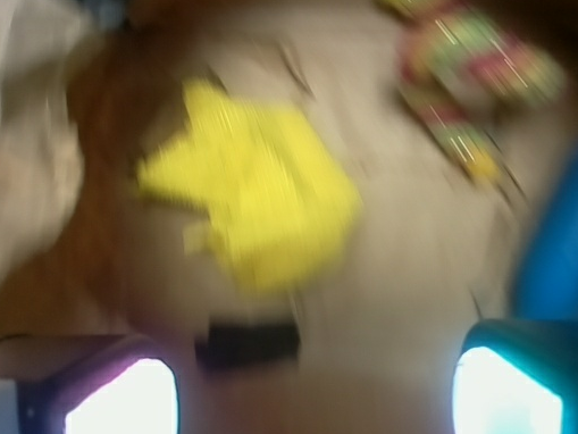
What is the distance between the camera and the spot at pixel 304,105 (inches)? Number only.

7.2

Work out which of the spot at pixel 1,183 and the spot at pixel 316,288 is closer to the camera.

spot at pixel 1,183

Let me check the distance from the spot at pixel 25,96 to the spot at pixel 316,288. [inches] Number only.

5.4

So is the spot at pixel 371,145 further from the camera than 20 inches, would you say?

nope

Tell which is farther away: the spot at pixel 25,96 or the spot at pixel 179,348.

spot at pixel 179,348

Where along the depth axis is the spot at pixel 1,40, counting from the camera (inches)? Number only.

3.6

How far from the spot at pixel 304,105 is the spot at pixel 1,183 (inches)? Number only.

5.1

